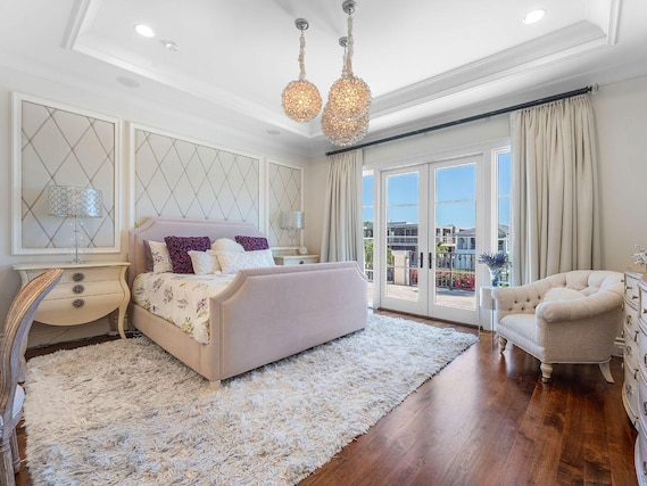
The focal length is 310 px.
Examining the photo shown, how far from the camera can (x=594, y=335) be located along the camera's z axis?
7.45ft

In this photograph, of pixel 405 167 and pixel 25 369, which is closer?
pixel 25 369

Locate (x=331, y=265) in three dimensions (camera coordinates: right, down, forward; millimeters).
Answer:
(76, 219, 2984)

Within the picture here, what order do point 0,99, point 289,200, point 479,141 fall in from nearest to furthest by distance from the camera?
1. point 0,99
2. point 479,141
3. point 289,200

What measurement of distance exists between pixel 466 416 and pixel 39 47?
14.3 ft

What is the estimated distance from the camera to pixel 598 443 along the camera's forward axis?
1.63 m

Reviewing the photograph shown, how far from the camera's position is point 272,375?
2.38m

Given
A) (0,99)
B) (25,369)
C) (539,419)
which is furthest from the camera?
(0,99)

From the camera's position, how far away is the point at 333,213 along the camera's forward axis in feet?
16.8

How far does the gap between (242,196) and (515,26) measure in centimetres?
366

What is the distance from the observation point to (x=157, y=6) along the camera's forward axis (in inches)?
92.0

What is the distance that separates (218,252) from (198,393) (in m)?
1.78

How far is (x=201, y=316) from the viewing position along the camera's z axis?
2265 millimetres

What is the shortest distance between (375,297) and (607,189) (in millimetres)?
2975

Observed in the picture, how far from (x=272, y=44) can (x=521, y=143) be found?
277cm

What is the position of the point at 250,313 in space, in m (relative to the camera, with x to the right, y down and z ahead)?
(-0.54, 0.53, 2.32)

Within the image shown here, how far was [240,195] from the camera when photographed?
4.62 meters

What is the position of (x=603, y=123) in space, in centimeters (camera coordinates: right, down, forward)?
(271, -116, 299)

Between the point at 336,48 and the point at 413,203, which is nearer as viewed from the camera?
the point at 336,48

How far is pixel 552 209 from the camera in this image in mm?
3116

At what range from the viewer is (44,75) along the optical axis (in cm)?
300

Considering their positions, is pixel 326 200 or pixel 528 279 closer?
pixel 528 279

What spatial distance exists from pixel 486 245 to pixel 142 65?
13.8ft
